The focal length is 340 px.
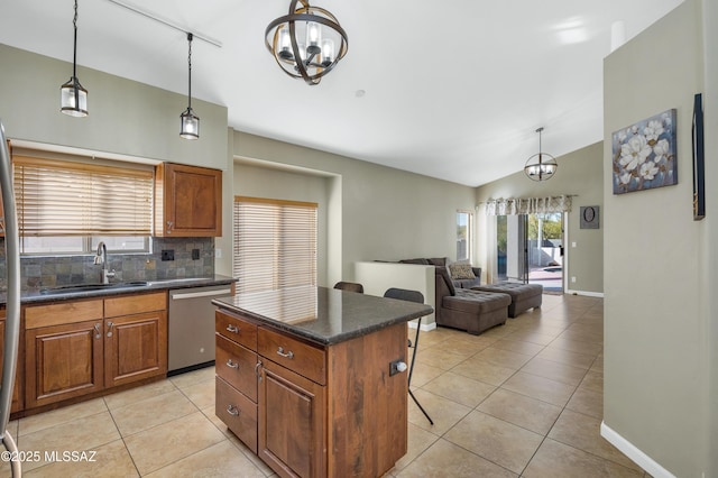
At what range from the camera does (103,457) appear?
84.4 inches

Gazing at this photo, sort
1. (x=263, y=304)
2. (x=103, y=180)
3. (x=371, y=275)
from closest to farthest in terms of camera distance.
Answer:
(x=263, y=304)
(x=103, y=180)
(x=371, y=275)

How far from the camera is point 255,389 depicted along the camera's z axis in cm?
199

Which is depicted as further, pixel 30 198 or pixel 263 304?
pixel 30 198

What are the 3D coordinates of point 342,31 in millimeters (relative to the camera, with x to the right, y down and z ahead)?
(-80, -1017, 1687)

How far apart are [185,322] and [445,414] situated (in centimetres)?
249

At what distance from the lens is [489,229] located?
941 cm

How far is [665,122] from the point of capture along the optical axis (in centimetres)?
189

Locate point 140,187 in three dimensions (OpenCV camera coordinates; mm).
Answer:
(-2290, -536, 3604)

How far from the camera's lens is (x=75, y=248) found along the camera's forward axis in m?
3.25

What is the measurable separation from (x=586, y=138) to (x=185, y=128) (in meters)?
7.20

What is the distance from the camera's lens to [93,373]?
2.82 metres

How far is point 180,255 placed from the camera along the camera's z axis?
3775 millimetres

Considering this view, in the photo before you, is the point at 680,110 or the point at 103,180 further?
the point at 103,180

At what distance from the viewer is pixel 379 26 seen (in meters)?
2.82

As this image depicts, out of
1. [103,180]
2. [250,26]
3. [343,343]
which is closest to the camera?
[343,343]

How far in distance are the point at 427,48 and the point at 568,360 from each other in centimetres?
355

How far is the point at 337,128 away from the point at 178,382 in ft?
11.2

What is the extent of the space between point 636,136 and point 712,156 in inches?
21.9

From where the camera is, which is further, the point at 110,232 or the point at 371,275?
the point at 371,275

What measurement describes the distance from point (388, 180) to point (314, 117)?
8.76 feet

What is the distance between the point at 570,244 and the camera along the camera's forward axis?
786cm

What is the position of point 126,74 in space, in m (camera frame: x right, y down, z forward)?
(-2.11, -1.49, 3.11)
